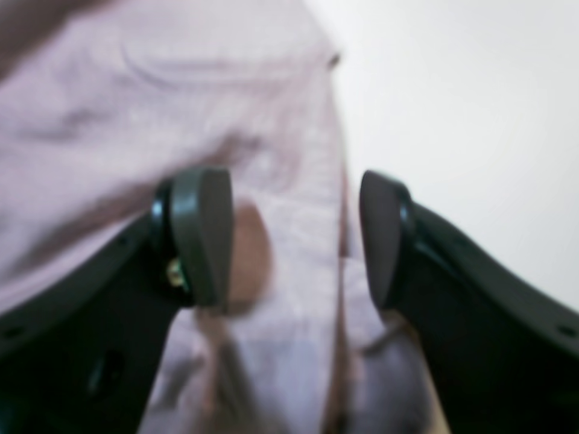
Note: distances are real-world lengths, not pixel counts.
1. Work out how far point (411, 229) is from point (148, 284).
~3 in.
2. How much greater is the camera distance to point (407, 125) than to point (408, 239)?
~2 in.
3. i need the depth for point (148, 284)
~3 in.
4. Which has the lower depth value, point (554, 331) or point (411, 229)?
Point (554, 331).
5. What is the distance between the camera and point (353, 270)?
~5 in.
